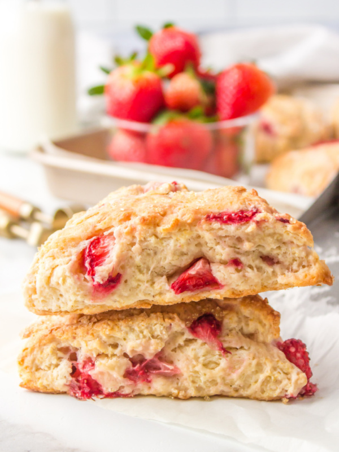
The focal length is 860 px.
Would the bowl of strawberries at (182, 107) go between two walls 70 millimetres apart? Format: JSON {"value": false}
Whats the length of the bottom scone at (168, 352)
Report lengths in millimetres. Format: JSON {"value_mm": 105}
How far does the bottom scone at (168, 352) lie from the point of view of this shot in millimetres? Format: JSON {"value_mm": 320}
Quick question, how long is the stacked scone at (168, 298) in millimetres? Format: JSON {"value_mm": 109}
